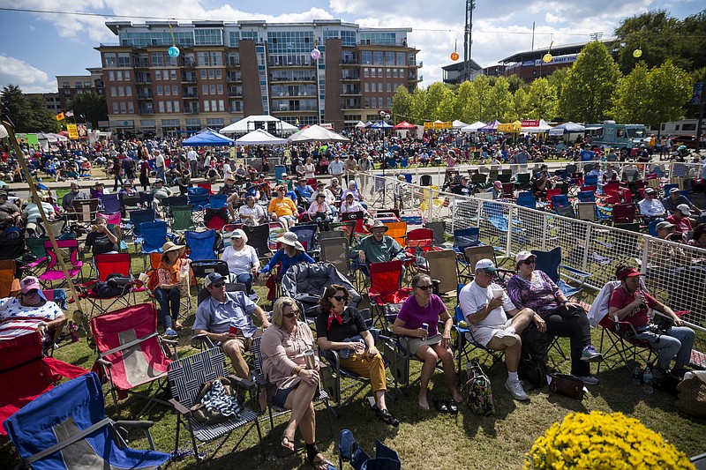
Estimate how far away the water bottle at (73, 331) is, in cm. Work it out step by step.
Opposite edges: (71, 321), (75, 342)
Physical size ≈ 29.0 cm
Size in the image = √((75 − 71)² + (342 − 321)²) = 21 px
Focal length ≈ 440 px
Distance = focal length × physical size ÷ size in the image = 440 × 29.0 ÷ 21 = 607.6 cm
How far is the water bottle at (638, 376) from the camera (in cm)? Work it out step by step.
Opposite edges: (637, 366), (637, 385)
Physical size ≈ 21.2 cm
Size in the image = 385 − 366 = 19 px
Distance = focal length × physical size ÷ size in the image = 440 × 21.2 ÷ 19 = 490.9 cm
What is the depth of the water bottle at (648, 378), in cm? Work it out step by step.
Opposite edges: (648, 367), (648, 393)
Physical size ≈ 28.1 cm
Size in the image = 393 − 367 = 26 px
Distance = focal length × physical size ÷ size in the image = 440 × 28.1 ÷ 26 = 475.5 cm
